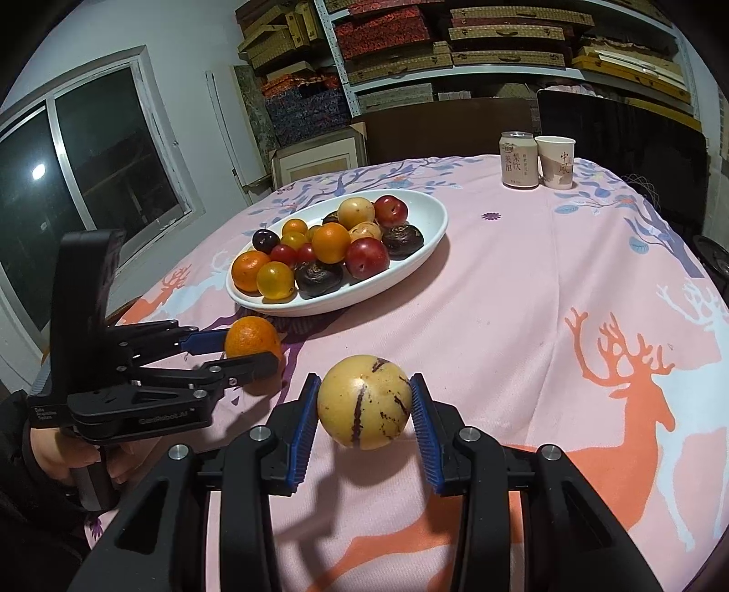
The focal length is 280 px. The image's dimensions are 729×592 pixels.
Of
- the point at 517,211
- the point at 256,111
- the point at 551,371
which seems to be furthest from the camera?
the point at 256,111

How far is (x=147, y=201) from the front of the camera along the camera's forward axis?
104.5 centimetres

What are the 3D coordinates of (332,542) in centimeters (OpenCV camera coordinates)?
(-1.7, 11.5, 10.3)

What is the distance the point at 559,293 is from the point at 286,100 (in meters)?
1.83

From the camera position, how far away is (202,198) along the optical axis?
4.089 feet

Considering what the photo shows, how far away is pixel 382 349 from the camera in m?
0.20

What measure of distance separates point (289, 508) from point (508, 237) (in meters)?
0.31

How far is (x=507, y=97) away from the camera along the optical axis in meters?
0.91

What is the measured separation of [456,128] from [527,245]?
45.06 inches

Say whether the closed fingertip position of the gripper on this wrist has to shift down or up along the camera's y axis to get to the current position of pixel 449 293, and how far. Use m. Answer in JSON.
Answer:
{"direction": "up", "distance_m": 0.050}

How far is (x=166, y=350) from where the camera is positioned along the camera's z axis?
0.556 ft

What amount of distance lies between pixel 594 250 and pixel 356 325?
0.800ft

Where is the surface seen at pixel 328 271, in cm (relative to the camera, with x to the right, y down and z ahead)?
(-3.4, -3.5, 25.1)

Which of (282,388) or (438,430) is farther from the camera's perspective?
(282,388)

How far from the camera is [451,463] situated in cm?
6.9

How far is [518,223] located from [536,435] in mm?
256

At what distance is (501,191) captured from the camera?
14.82 inches

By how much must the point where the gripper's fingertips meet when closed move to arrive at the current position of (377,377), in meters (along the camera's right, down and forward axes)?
(0.003, -0.011, -0.025)

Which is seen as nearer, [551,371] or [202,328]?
[551,371]

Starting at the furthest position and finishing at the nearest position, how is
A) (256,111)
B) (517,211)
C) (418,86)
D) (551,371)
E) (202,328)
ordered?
(256,111) > (418,86) > (517,211) > (202,328) > (551,371)

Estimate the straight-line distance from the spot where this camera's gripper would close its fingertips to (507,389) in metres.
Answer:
0.08

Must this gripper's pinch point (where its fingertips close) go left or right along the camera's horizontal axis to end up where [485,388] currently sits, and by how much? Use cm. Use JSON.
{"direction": "right", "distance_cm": 6.8}

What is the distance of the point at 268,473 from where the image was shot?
64 millimetres

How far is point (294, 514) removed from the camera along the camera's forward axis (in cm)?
11.9

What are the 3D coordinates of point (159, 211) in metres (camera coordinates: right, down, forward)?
(-1.097, -0.523, 1.122)

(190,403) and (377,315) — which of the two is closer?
(190,403)

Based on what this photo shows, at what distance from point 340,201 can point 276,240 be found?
0.497ft
